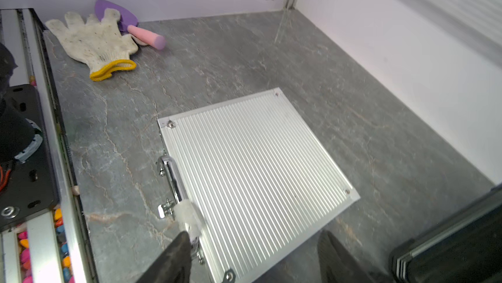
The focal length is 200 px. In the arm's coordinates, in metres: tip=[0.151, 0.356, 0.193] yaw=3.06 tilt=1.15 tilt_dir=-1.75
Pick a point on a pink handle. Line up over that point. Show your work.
Pink handle: pixel (142, 34)
Spot straight below the gripper: (221, 277)
Gap right in the picture ≈ -0.205 m
Gap up in the picture ≈ 0.364 m
Picture right, in the arm's axes = (cos(yaw), sin(yaw)) = (cos(3.06), sin(3.06)) = (-0.997, 0.082)
Picture up, in the arm's axes = (-sin(yaw), cos(yaw)) = (-0.082, -0.997)
Move = gap right × picture right + gap up × picture up = -0.205 × (-0.997, 0.082) + 0.364 × (-0.082, -0.997) = (0.175, -0.380) m
Target = tip + move = (0.151, 0.356) + (0.175, -0.380) = (0.326, -0.024) m
Distance to move = √(0.175² + (-0.380)²) = 0.418 m
Lined up before the move (within 0.02 m)? 0.418 ≥ 0.02, so no
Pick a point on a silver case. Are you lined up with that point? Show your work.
Silver case: pixel (253, 175)
Spot straight below the gripper: (221, 277)
Gap right in the picture ≈ 0.036 m
Gap up in the picture ≈ 0.127 m
Picture right, in the arm's axes = (cos(yaw), sin(yaw)) = (cos(3.06), sin(3.06)) = (-0.997, 0.082)
Picture up, in the arm's axes = (-sin(yaw), cos(yaw)) = (-0.082, -0.997)
Move = gap right × picture right + gap up × picture up = 0.036 × (-0.997, 0.082) + 0.127 × (-0.082, -0.997) = (-0.046, -0.124) m
Target = tip + move = (0.151, 0.356) + (-0.046, -0.124) = (0.105, 0.232) m
Distance to move = √((-0.046)² + (-0.124)²) = 0.132 m
Lined up (within 0.02 m)? 0.132 ≥ 0.02, so no
